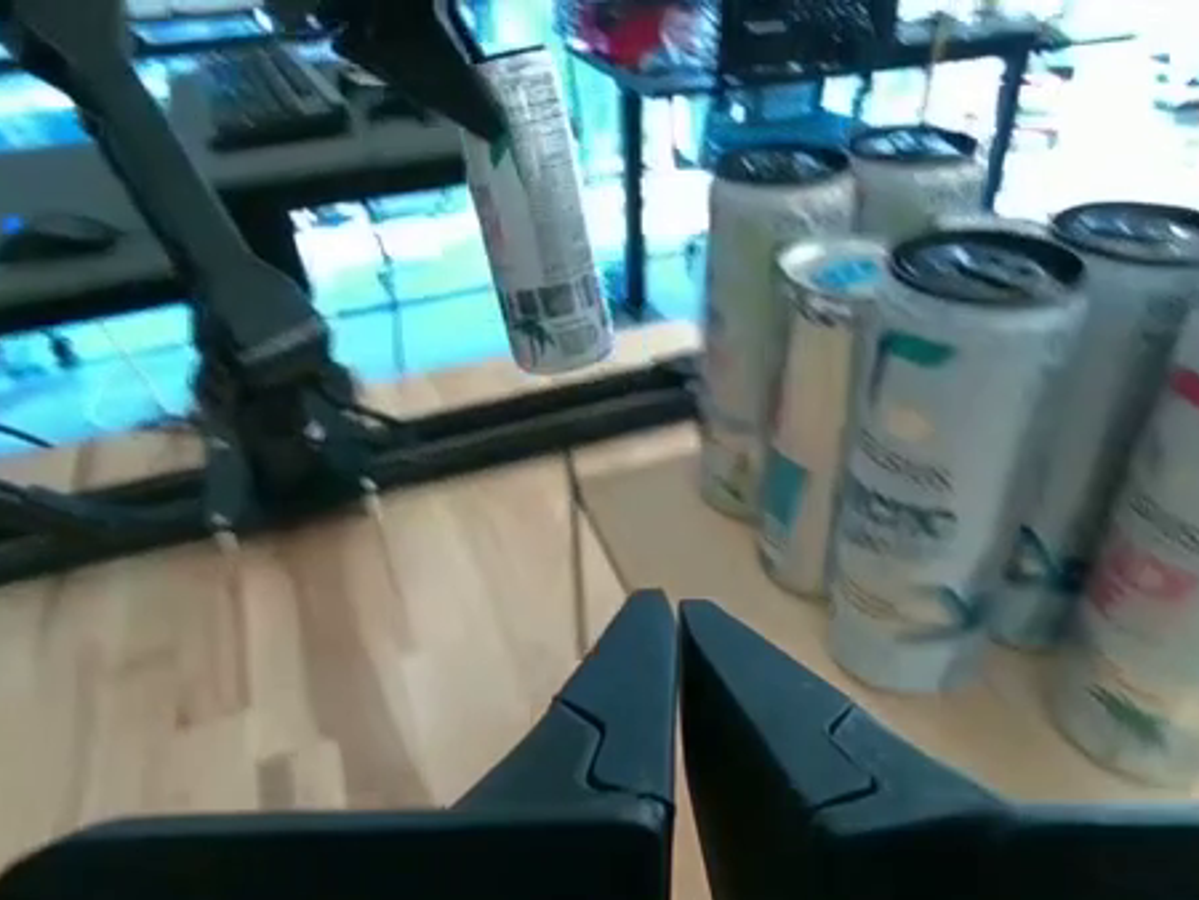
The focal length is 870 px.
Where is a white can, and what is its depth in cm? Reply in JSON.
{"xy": [827, 267], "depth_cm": 29.7}
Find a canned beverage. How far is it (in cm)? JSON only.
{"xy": [1160, 251], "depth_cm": 24.5}
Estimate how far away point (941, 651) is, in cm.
29.5
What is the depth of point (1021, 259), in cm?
24.5
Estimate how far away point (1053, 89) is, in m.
3.495
